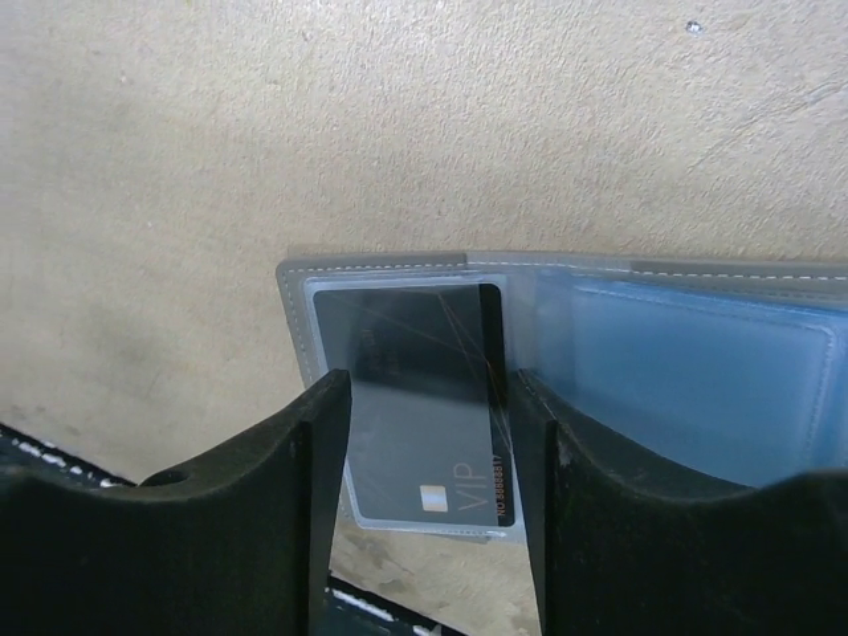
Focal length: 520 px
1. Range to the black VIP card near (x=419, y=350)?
6.0 inches
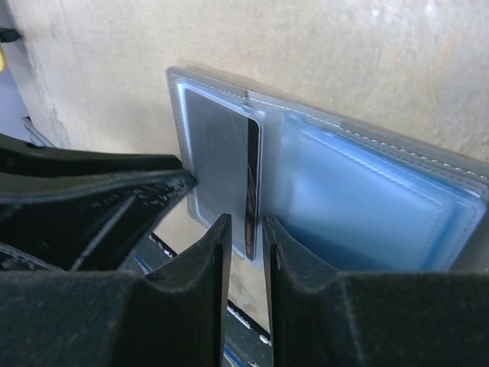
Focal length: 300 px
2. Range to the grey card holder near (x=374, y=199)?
3.9 inches
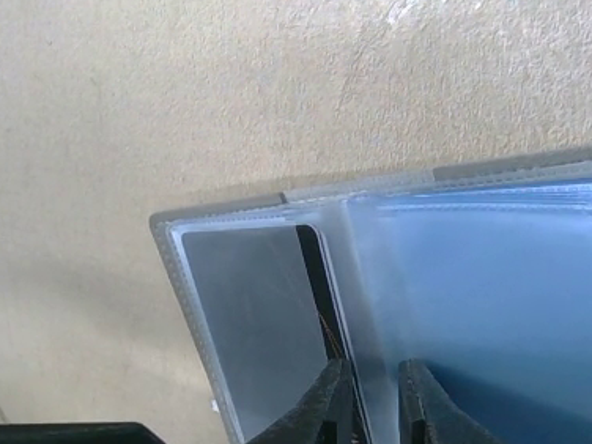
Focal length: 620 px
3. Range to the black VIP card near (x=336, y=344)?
6.0 inches
